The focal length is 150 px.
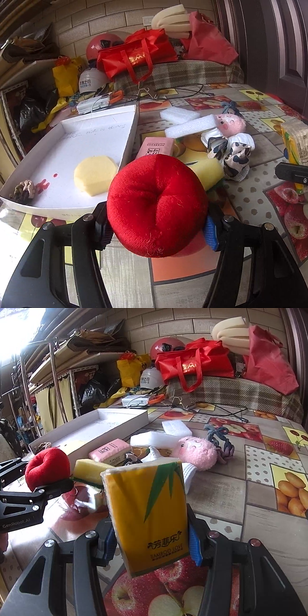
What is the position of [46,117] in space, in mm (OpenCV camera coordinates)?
(-699, -236, 738)

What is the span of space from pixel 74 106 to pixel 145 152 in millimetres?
725

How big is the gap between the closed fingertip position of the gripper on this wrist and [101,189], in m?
0.09

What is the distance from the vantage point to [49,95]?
2.313 ft

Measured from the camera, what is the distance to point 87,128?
38.2cm

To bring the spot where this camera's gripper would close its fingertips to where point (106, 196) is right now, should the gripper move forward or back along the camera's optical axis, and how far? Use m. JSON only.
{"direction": "forward", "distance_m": 0.054}

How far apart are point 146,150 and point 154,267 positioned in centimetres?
15.3

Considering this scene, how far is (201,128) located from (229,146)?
5.3 cm

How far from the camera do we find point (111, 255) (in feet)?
0.40

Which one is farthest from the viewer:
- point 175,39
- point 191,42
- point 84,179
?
point 175,39

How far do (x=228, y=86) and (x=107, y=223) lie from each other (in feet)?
2.25

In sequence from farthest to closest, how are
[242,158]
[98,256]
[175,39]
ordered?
[175,39], [242,158], [98,256]

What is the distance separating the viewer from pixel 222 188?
0.17 metres

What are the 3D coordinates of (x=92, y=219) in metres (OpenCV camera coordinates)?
(-0.036, 0.038, 0.073)

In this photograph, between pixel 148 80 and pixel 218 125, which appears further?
pixel 148 80

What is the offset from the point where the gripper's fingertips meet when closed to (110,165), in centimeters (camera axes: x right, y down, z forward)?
(-6.3, -2.0, 6.4)

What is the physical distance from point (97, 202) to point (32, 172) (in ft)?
0.71

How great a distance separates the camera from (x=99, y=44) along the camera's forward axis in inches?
24.44

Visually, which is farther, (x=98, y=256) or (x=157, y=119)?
(x=157, y=119)

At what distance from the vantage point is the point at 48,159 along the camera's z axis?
0.28 m

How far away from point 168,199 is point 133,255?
0.09 metres

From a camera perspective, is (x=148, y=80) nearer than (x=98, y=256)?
No

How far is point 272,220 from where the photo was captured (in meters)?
0.12

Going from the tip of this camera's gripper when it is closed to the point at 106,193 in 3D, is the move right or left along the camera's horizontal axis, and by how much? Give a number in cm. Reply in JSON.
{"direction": "left", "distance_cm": 6.8}

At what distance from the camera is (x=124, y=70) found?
24.68 inches

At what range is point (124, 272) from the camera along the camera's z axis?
0.11 meters

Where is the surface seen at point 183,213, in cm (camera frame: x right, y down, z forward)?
(1.6, 3.2, 7.3)
